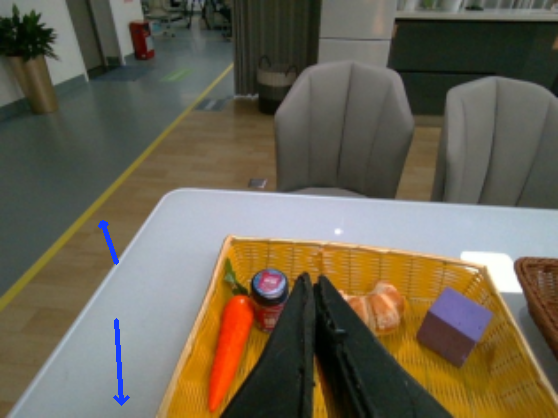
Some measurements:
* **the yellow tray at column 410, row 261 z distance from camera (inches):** 20
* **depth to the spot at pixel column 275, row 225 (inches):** 27
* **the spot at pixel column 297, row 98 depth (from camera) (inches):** 43
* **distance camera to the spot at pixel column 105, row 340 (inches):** 18
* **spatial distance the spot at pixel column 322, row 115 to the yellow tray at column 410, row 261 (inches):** 29
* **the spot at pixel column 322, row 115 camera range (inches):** 45
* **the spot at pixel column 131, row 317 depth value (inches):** 20
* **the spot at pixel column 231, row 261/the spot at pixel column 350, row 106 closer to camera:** spot at pixel column 231, row 261
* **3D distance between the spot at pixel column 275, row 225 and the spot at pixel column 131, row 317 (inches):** 12
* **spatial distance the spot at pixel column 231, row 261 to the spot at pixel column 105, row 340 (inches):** 8
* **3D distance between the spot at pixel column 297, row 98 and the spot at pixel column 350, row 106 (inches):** 7
